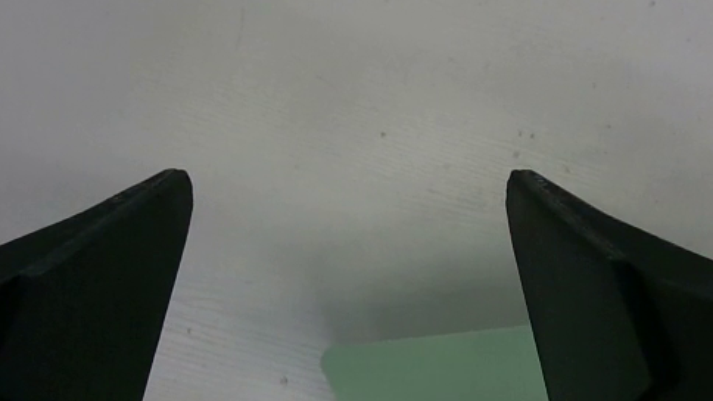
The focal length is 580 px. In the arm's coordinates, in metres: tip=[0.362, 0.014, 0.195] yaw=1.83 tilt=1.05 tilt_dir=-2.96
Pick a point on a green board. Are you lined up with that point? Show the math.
Green board: pixel (461, 397)
Going straight down, the gripper lands at: (320, 196)
Offset right in the picture ≈ 0.083 m
Offset up in the picture ≈ -0.118 m
Picture right, in the arm's axes = (cos(yaw), sin(yaw)) = (cos(1.83), sin(1.83)) = (-0.256, 0.967)
Picture up, in the arm's axes = (-sin(yaw), cos(yaw)) = (-0.967, -0.256)
Move = offset right × picture right + offset up × picture up = 0.083 × (-0.256, 0.967) + (-0.118) × (-0.967, -0.256) = (0.093, 0.110) m
Goal = tip + move = (0.362, 0.014) + (0.093, 0.110) = (0.455, 0.124) m
Distance to move = √(0.093² + 0.110²) = 0.144 m
Lined up (within 0.02 m)? 0.144 ≥ 0.02, so no
